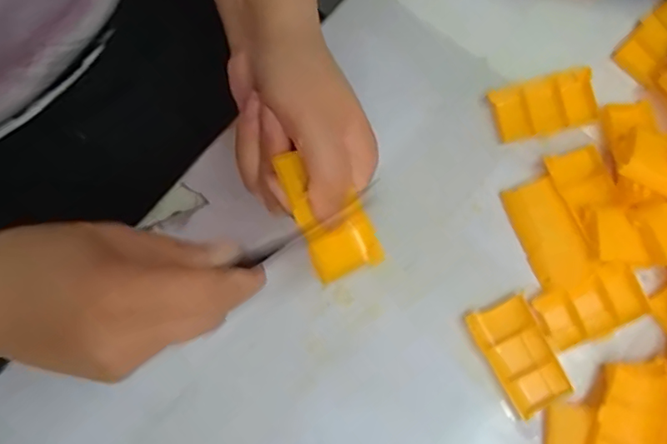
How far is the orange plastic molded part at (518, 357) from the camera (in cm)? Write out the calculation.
Endpoints: (491, 305), (545, 407)
Physical size ≈ 6.6 cm
Size in the image = sqrt((545 - 491)^2 + (407 - 305)^2) = 115 px
Focal length ≈ 520 px
Depth = focal length * physical size / size in the image = 520 * 6.6 / 115 = 29.8 cm
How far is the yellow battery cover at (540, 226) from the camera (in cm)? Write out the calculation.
Endpoints: (523, 184), (573, 283)
Physical size ≈ 6.7 cm
Size in the image = sqrt((573 - 523)^2 + (283 - 184)^2) = 111 px
Depth = focal length * physical size / size in the image = 520 * 6.7 / 111 = 31.4 cm
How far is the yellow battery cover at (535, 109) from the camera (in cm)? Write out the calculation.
Endpoints: (494, 121), (593, 92)
Physical size ≈ 6.5 cm
Size in the image = sqrt((593 - 494)^2 + (121 - 92)^2) = 103 px
Depth = focal length * physical size / size in the image = 520 * 6.5 / 103 = 32.8 cm
